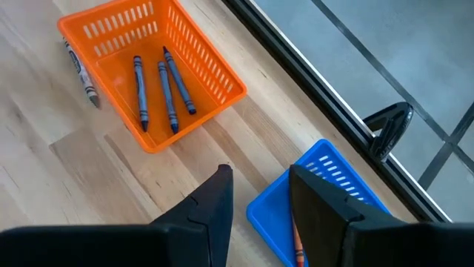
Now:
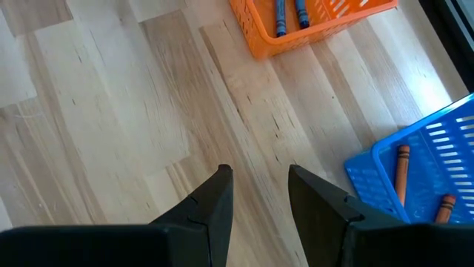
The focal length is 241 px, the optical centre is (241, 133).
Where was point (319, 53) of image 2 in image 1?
[210, 129]
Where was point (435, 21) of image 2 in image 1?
[296, 80]
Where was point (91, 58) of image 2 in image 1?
[7, 190]
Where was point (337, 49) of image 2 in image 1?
[224, 121]
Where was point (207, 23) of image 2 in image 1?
[110, 130]
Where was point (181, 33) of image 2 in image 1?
[88, 145]
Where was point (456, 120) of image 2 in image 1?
[319, 160]
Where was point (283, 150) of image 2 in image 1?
hidden
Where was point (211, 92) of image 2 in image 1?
[124, 187]
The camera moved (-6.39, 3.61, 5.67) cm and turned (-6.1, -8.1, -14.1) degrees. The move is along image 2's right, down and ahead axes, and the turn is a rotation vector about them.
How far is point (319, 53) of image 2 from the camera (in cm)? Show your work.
Match in image 1: (210, 129)
Lens distortion: small
Corrected for the turn = (210, 129) rotated by (6.1, 8.1, 14.1) degrees = (249, 100)
Parallax in x = 249 - 319 = -70 px
Pixels from centre = 249 - 241 = 8 px
Depth = (focal length · move right - pixels from centre · move ahead) / parallax = (241 · (-6.39) - 8 · 5.67) / (-70) = (-1539.99 - 45.36) / (-70) = -1585.35 / (-70) = 22.6 cm
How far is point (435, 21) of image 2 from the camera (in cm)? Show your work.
Match in image 1: (296, 80)
Lens distortion: small
Corrected for the turn = (296, 80) rotated by (6.1, 8.1, 14.1) degrees = (351, 70)
Parallax in x = 351 - 435 = -84 px
Pixels from centre = 351 - 241 = 110 px
Depth = (focal length · move right - pixels from centre · move ahead) / parallax = (241 · (-6.39) - 110 · 5.67) / (-84) = (-1539.99 - 623.7) / (-84) = -2163.69 / (-84) = 25.8 cm
